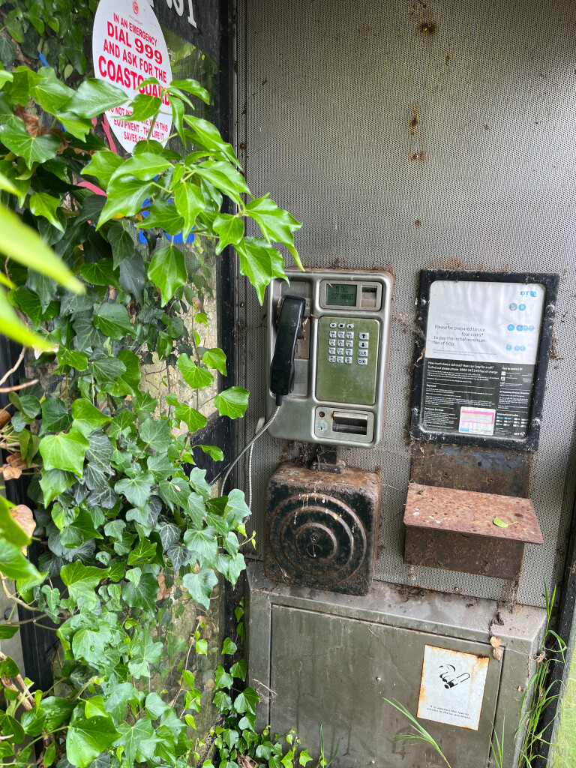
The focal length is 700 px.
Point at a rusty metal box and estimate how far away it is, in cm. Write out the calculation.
Position in the image: (469, 531)
Edges: (404, 521), (542, 541)
Span in pixels = √((542 - 404)² + (541 - 521)²) = 139 px
Actual span ≈ 26.6 cm
Distance from the camera = focal length · actual span / span in pixels = 700 · 26.6 / 139 = 134.0 cm
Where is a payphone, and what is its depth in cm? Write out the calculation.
Position in the image: (328, 414)
Edges: (322, 589), (333, 271)
Span in pixels = √((333 - 322)² + (589 - 271)²) = 318 px
Actual span ≈ 61.6 cm
Distance from the camera = focal length · actual span / span in pixels = 700 · 61.6 / 318 = 135.6 cm
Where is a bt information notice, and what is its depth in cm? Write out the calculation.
Position in the image: (481, 357)
Edges: (472, 434), (491, 283)
Span in pixels = √((491 - 472)² + (434 - 283)²) = 152 px
Actual span ≈ 29.2 cm
Distance from the camera = focal length · actual span / span in pixels = 700 · 29.2 / 152 = 134.5 cm
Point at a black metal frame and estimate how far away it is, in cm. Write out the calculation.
Position in the image: (541, 360)
Edges: (466, 445), (502, 273)
Span in pixels = √((502 - 466)² + (445 - 273)²) = 176 px
Actual span ≈ 33.8 cm
Distance from the camera = focal length · actual span / span in pixels = 700 · 33.8 / 176 = 134.4 cm
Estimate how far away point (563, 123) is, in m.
1.25
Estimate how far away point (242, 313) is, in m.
1.48
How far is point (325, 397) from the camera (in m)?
1.35
